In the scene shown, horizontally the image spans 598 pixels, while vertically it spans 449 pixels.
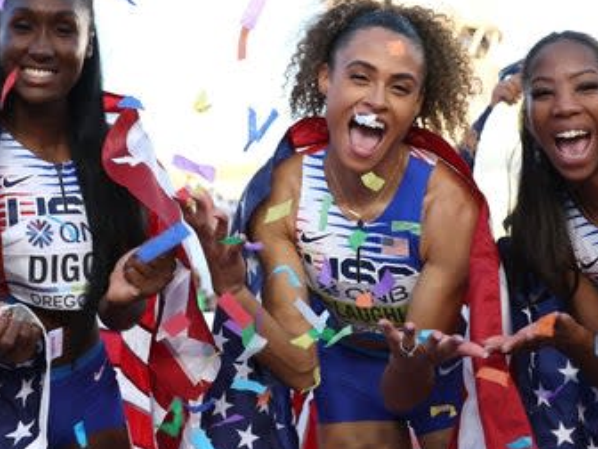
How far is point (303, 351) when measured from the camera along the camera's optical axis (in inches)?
163

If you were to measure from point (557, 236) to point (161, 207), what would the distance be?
55.9 inches

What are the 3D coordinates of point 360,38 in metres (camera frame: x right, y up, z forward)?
(0.20, 0.60, 4.36)

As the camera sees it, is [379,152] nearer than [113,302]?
No

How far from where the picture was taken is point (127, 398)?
425 centimetres

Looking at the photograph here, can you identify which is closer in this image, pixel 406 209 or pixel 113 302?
pixel 113 302

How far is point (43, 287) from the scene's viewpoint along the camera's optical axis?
3.67 m

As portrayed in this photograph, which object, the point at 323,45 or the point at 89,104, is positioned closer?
the point at 89,104

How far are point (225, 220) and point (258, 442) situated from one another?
0.96 metres

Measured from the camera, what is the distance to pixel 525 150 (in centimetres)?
460

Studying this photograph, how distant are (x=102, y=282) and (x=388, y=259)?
101 centimetres

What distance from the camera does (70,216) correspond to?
3.73 metres

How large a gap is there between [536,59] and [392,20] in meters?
0.48

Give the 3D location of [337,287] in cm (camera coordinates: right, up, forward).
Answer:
(12, -20, 433)

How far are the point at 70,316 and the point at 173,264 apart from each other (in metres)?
0.36

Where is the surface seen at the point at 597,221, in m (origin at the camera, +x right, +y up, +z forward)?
(0.96, 0.01, 4.44)

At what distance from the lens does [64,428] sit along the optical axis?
12.4 ft

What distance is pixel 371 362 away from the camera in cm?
452

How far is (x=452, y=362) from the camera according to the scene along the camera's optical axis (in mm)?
4584

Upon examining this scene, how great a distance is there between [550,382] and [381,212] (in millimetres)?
896

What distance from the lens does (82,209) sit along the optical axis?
12.3 ft
